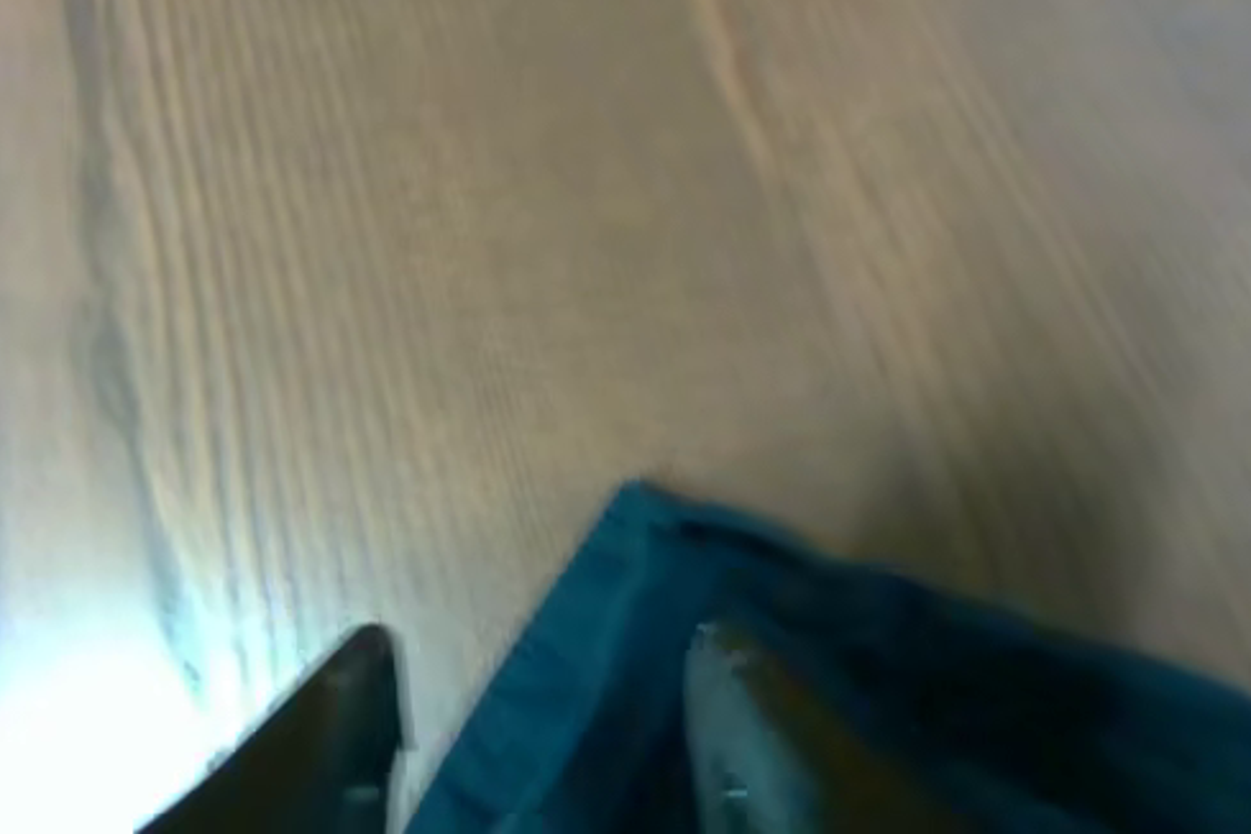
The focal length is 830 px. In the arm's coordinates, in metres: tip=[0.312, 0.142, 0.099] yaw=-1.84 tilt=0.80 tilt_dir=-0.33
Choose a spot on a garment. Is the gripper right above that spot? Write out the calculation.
Garment: at (1050, 730)
Where the gripper would land: (514, 670)
Gap right in the image ≈ 0.134 m
Gap up in the image ≈ -0.014 m
Image right, in the arm's axes = (cos(yaw), sin(yaw)) = (cos(-1.84), sin(-1.84)) = (-0.266, -0.964)
Image up, in the arm's axes = (-sin(yaw), cos(yaw)) = (0.964, -0.266)
Move = gap right × image right + gap up × image up = 0.134 × (-0.266, -0.964) + (-0.014) × (0.964, -0.266) = (-0.049, -0.125) m
New position = tip + move = (0.312, 0.142) + (-0.049, -0.125) = (0.263, 0.017) m
Distance to move = √((-0.049)² + (-0.125)²) = 0.134 m
Lined up (within 0.02 m)? 0.134 ≥ 0.02, so no
